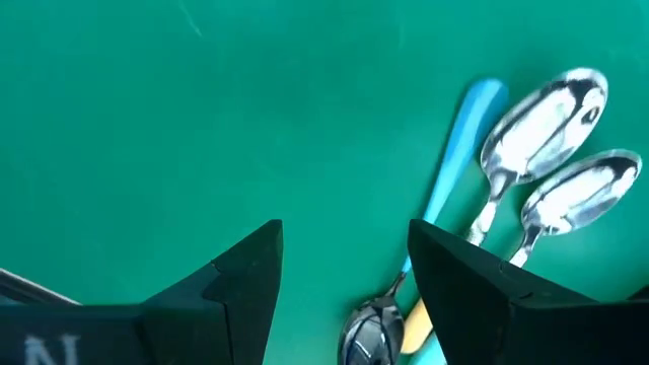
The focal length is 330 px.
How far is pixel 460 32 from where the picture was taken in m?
0.147

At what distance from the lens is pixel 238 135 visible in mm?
172

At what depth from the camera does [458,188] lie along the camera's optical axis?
7.07 inches

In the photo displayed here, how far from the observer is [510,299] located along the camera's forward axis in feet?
0.199

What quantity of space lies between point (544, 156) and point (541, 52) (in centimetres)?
4.9

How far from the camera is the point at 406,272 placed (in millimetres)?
206

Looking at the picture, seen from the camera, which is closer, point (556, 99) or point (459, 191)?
point (556, 99)

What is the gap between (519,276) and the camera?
69mm

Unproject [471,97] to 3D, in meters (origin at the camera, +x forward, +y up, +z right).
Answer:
(0.158, 0.039, 0.072)

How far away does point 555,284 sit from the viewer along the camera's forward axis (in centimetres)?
6.6

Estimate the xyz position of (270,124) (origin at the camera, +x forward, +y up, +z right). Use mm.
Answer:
(169, 28, -27)

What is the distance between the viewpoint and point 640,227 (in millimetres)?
186

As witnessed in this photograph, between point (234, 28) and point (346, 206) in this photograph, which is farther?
point (346, 206)

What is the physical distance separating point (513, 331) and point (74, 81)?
8.03 inches

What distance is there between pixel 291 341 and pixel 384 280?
0.087m

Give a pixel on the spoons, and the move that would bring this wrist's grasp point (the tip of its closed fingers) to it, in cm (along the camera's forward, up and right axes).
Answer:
(536, 193), offset (6.1, 1.1, 10.1)

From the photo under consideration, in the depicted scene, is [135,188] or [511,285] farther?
[135,188]

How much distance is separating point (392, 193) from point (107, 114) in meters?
0.156
